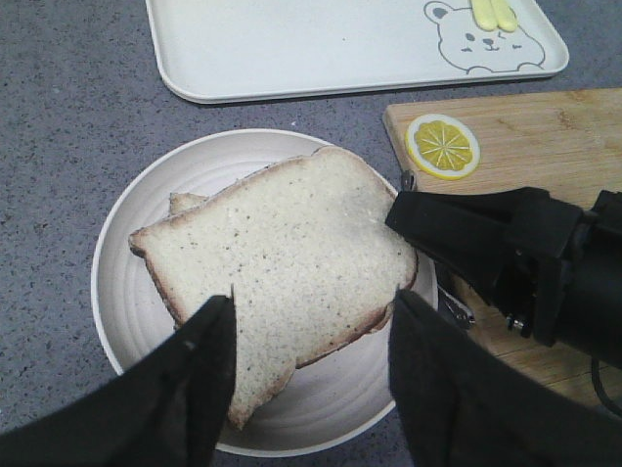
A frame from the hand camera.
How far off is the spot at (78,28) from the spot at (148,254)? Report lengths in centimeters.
23 cm
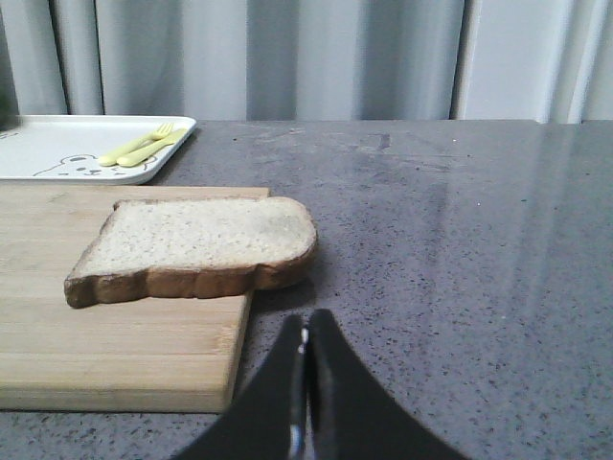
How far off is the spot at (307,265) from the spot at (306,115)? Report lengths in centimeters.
54 cm
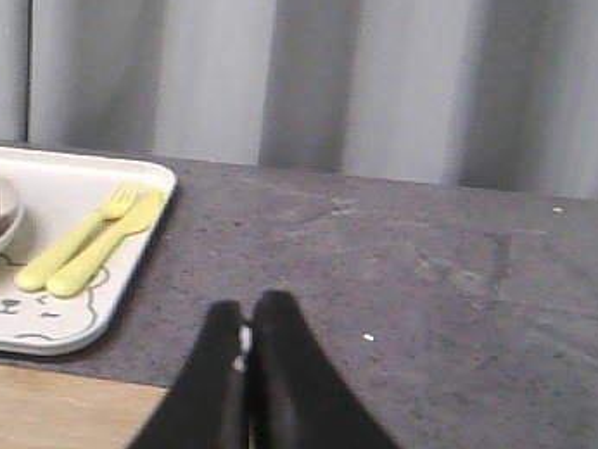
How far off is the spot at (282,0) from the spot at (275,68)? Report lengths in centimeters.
6 cm
